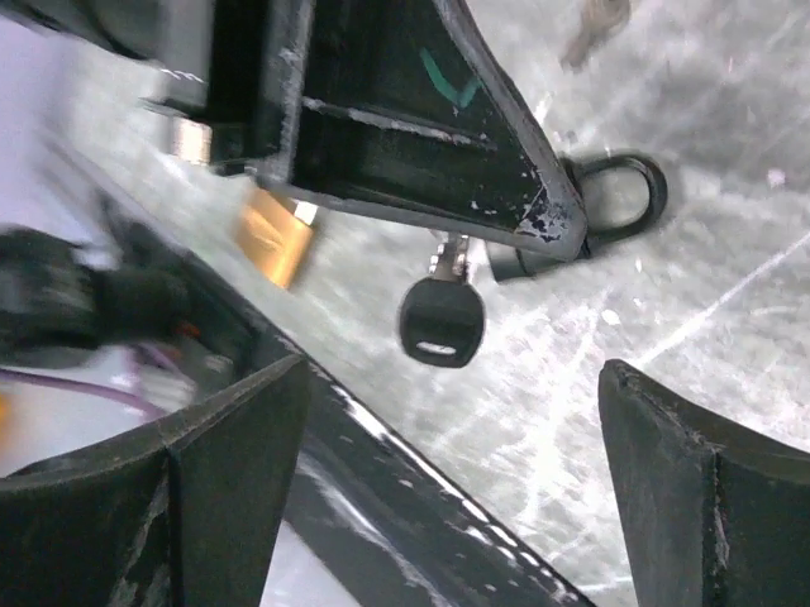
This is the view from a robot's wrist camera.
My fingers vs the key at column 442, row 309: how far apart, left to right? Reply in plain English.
Approximately 5mm to the left.
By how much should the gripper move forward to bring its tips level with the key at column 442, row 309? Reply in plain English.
22mm along the approach axis.
